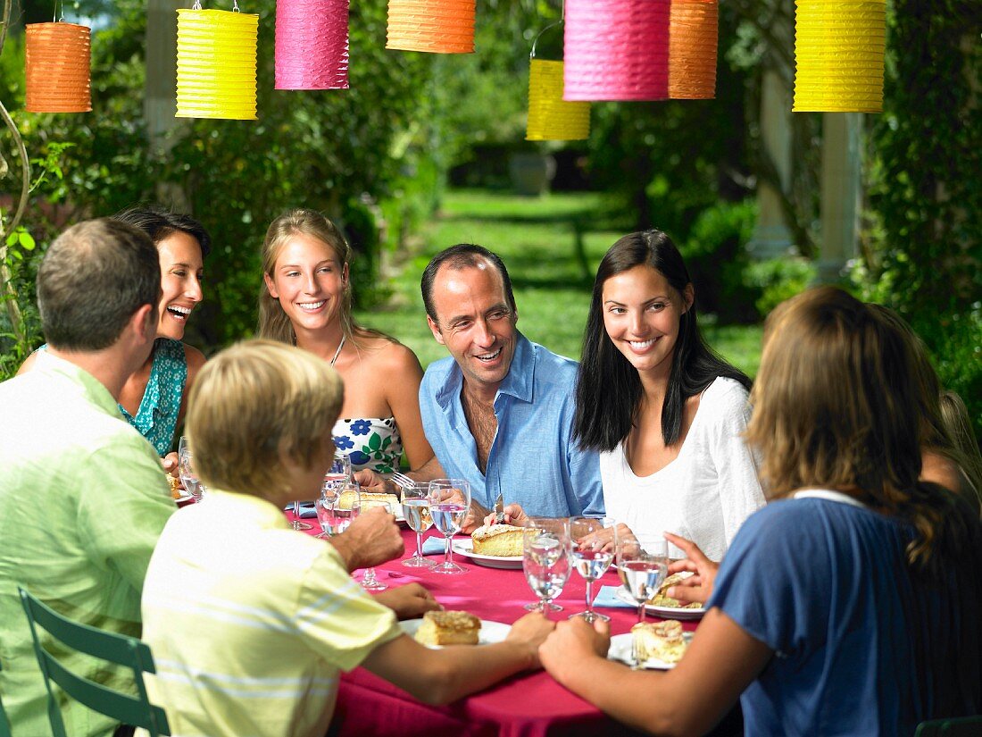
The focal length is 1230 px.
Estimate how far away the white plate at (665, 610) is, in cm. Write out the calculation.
Edge pixels: (615, 593), (702, 616)
Real size ≈ 19.3 cm
Size in pixels = √((702 - 615)² + (616 - 593)²) = 90 px
Depth = focal length × real size / size in pixels = 1230 × 19.3 / 90 = 263.8 cm
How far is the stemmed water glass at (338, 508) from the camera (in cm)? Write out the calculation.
Edge pixels: (330, 480), (330, 536)
Real size ≈ 13.5 cm
Size in pixels = 536 - 480 = 56 px
Depth = focal length × real size / size in pixels = 1230 × 13.5 / 56 = 296.5 cm
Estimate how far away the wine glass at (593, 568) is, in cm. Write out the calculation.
Edge pixels: (592, 518), (592, 622)
Real size ≈ 22.0 cm
Size in pixels = 622 - 518 = 104 px
Depth = focal length × real size / size in pixels = 1230 × 22.0 / 104 = 260.2 cm
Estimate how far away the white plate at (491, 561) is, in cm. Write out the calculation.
Edge pixels: (452, 544), (523, 568)
Real size ≈ 18.5 cm
Size in pixels = √((523 - 452)² + (568 - 544)²) = 75 px
Depth = focal length × real size / size in pixels = 1230 × 18.5 / 75 = 303.4 cm
